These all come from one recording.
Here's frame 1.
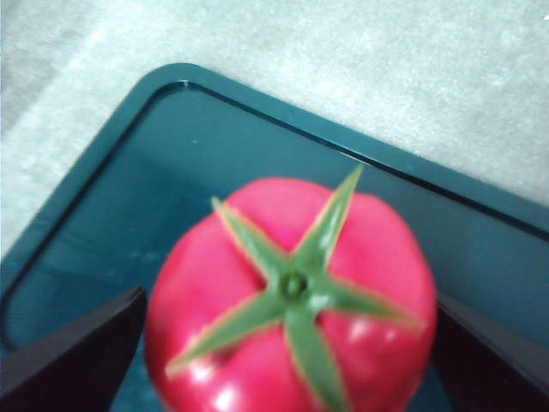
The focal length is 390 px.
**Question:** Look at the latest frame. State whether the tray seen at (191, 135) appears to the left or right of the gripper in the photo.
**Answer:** left

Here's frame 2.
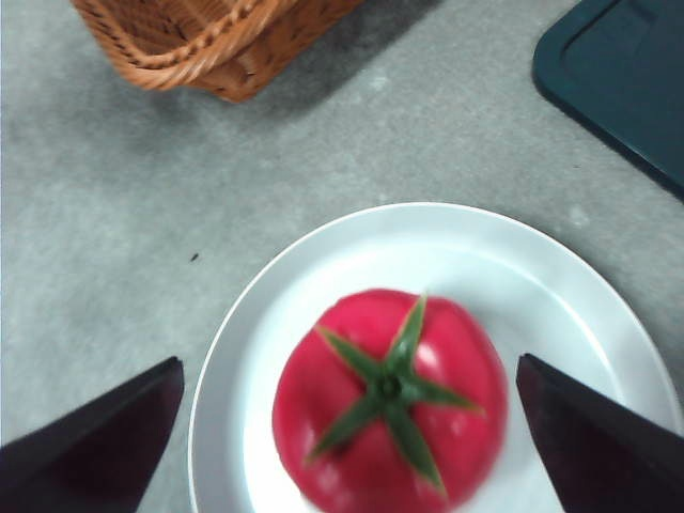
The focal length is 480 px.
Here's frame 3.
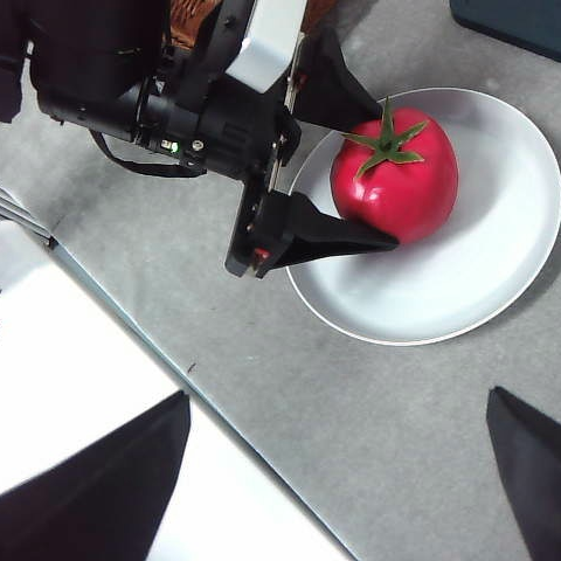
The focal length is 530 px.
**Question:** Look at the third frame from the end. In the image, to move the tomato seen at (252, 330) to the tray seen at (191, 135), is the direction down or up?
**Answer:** up

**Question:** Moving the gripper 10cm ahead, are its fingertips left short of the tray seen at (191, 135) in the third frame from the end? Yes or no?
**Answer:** no

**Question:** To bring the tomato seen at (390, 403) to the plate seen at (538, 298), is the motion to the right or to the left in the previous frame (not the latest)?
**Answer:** right

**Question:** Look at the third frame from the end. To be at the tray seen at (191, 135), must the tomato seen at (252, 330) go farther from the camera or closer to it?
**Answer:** farther

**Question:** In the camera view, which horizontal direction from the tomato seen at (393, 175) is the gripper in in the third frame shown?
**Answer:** left

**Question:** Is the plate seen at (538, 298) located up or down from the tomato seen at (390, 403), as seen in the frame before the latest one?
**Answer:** up

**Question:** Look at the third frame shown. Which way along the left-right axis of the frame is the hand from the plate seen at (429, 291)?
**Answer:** left

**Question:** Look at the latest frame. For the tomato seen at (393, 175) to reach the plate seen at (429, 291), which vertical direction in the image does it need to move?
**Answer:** down

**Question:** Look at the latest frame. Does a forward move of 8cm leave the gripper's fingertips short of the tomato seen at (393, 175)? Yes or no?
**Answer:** yes

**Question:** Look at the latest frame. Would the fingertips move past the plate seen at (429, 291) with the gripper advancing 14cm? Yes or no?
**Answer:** no

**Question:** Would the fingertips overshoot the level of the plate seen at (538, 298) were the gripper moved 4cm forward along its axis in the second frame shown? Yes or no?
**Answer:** no

